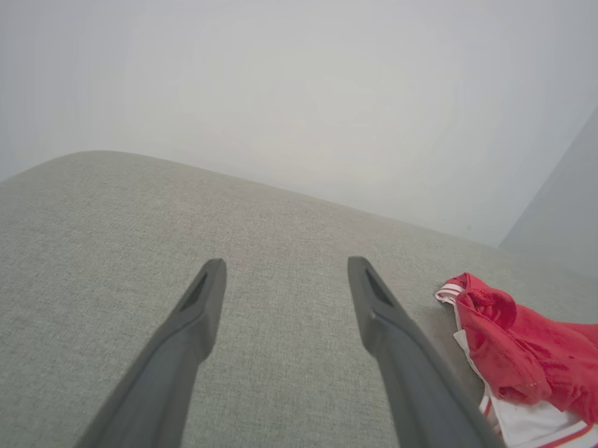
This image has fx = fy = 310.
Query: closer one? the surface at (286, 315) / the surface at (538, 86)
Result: The surface at (286, 315).
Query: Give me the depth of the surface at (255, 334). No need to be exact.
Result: About 240 millimetres.
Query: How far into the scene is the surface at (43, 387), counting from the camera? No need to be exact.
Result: About 176 millimetres.
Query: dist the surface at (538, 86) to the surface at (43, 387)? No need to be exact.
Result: About 838 millimetres.
